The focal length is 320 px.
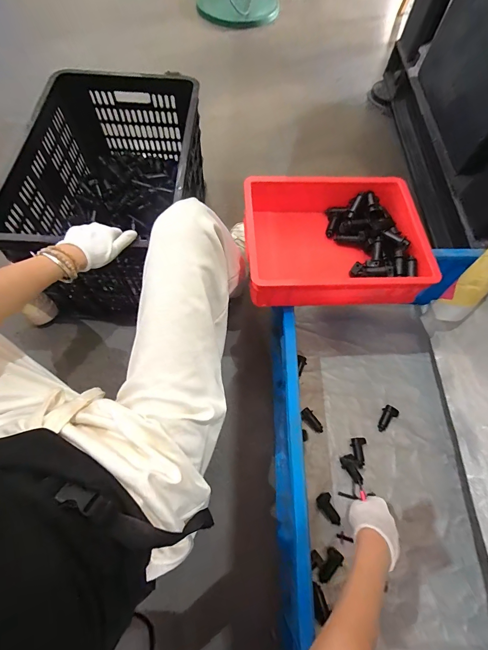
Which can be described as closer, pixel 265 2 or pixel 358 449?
pixel 358 449

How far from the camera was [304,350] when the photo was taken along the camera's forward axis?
0.818 metres

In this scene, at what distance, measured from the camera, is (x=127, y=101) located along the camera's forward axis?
0.840 m

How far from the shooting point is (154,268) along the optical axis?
0.448 m

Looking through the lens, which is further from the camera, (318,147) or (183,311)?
(318,147)

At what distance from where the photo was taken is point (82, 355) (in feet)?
2.652

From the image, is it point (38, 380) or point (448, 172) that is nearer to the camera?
point (38, 380)

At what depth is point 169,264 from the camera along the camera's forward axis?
0.439 m

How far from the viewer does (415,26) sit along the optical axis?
43.23 inches

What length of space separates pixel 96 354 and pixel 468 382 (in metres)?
0.857

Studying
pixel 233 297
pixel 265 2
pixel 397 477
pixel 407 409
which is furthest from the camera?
pixel 265 2

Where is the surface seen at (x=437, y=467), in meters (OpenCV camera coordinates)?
(0.420, 0.310, 0.694)

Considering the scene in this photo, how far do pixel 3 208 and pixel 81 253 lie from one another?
266mm

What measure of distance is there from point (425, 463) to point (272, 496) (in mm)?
339

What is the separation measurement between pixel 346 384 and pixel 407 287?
28.3cm

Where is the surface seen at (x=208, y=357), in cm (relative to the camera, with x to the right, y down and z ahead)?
(-5.3, 4.8, 47.2)

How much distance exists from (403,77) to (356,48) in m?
0.392

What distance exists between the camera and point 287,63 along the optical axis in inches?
52.38

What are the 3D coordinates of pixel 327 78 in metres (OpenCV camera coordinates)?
(0.352, -1.040, 1.349)

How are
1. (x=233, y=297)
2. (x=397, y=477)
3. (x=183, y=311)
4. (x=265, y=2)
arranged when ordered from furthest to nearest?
(x=265, y=2)
(x=233, y=297)
(x=397, y=477)
(x=183, y=311)

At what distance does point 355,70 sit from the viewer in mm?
1372

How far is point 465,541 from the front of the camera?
65.2 centimetres

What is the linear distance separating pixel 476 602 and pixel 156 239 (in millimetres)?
885
